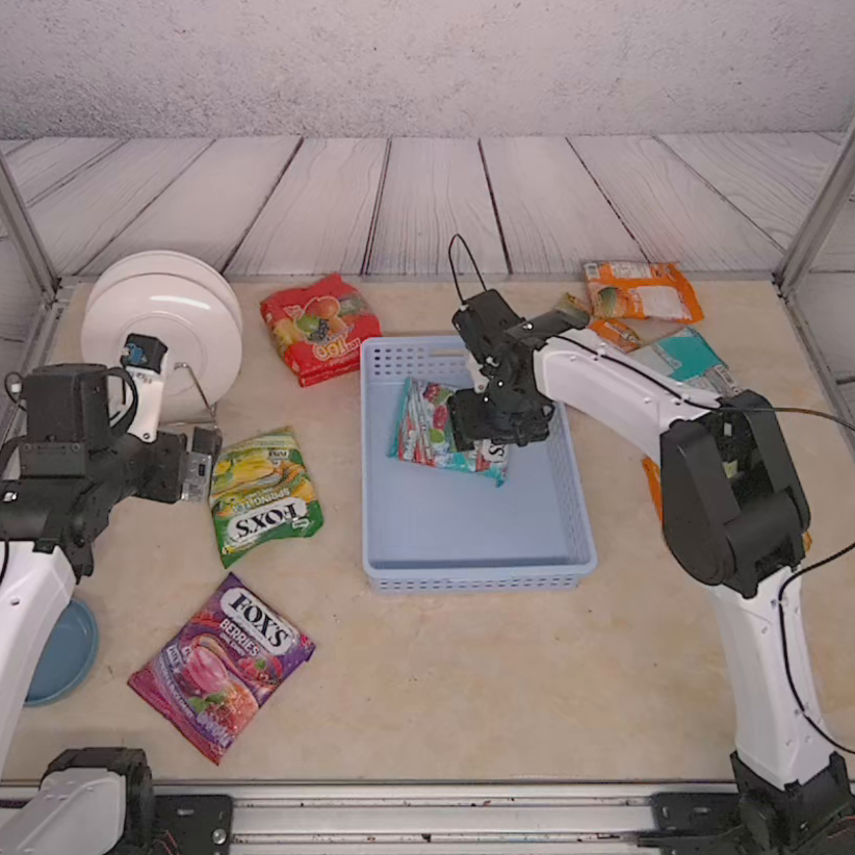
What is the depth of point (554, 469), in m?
0.997
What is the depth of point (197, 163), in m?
1.107
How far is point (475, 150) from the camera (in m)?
1.089
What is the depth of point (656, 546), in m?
0.943
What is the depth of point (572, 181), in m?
1.131
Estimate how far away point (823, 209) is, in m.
1.144
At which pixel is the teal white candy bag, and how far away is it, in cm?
(687, 354), 111.6 cm
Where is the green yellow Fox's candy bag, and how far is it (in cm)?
(265, 493), 97.1 cm
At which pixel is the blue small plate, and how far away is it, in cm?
(72, 641), 86.5 cm
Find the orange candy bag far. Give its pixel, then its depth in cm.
(619, 292), 118.9 cm
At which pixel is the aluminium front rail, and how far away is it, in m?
(403, 843), 0.758 m
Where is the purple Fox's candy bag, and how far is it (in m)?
(206, 680), 0.824 m
